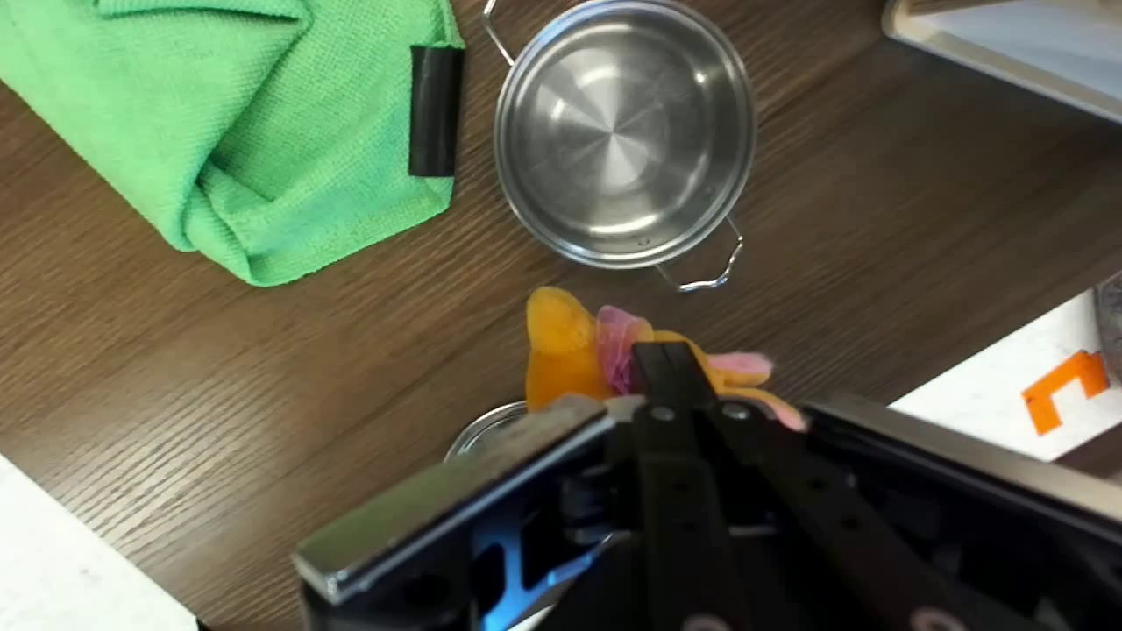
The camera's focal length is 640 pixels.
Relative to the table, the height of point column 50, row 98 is 21mm.
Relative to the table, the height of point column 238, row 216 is 24mm.
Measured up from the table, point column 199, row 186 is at 16mm.
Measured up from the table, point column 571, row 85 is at 0mm.
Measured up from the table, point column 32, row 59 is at 20mm.
